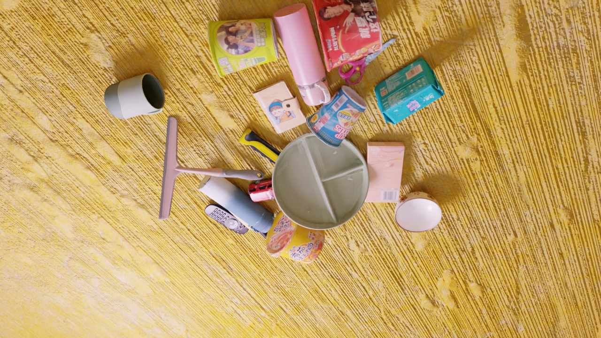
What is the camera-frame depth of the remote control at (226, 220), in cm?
119.4
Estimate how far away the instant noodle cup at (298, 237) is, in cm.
114.5
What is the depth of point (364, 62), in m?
0.878
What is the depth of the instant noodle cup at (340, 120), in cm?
93.0
